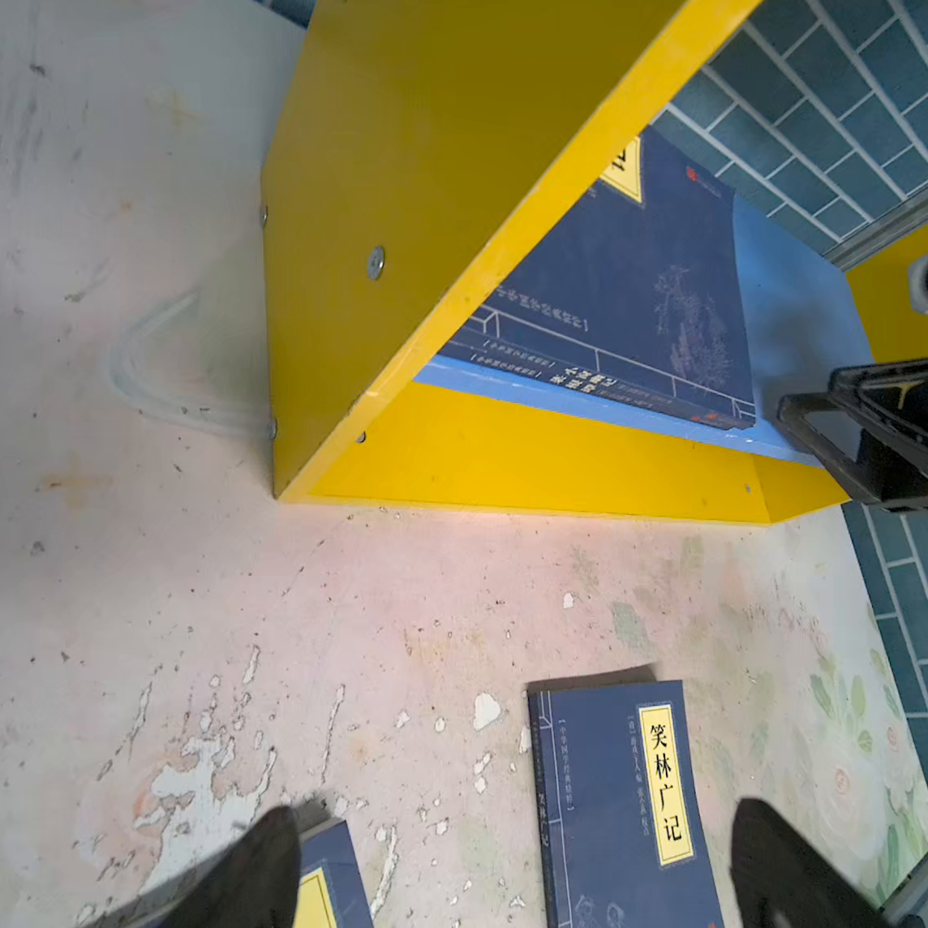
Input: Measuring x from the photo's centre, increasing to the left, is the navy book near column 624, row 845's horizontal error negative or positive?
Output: negative
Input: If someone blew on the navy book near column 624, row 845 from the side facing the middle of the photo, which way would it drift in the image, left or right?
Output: right
